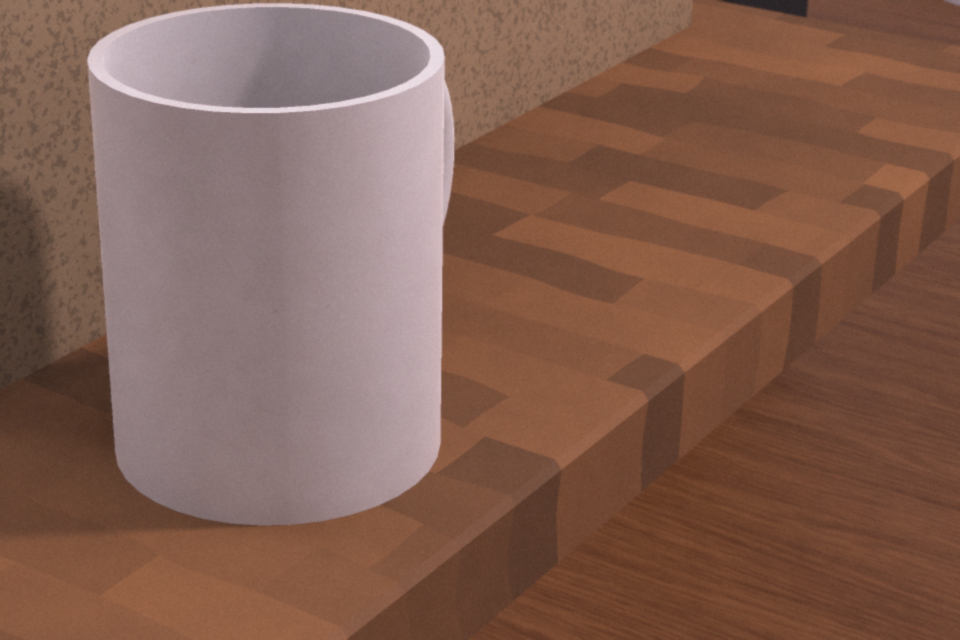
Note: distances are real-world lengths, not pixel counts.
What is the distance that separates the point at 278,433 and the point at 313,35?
0.324ft

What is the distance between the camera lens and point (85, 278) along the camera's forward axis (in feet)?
1.655

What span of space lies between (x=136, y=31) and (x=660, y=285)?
0.179 metres

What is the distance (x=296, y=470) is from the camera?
1.400 ft

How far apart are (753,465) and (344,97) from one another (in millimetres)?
1840

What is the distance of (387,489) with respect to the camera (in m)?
0.441

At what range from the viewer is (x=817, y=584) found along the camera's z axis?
2033mm

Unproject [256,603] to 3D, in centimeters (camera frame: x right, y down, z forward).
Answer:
(-4.6, 5.9, 40.4)

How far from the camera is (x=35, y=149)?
0.477 metres

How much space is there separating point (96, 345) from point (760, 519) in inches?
67.00

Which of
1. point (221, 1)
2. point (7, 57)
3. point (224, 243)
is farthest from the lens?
point (221, 1)

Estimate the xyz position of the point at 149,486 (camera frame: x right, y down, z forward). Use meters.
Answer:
(-0.074, 0.038, 0.440)

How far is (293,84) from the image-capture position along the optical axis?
465mm

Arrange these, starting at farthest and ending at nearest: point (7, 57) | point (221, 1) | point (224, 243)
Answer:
point (221, 1)
point (7, 57)
point (224, 243)

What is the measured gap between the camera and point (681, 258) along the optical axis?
56.9 cm

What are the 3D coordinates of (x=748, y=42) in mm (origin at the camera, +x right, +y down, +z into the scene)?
(104, -108, 759)

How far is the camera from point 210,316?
0.411 metres

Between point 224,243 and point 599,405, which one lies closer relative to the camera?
point 224,243

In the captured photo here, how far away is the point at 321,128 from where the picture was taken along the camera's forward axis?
15.54 inches

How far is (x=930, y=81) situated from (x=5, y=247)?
380 mm

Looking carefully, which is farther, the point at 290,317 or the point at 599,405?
the point at 599,405

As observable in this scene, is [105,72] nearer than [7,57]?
Yes
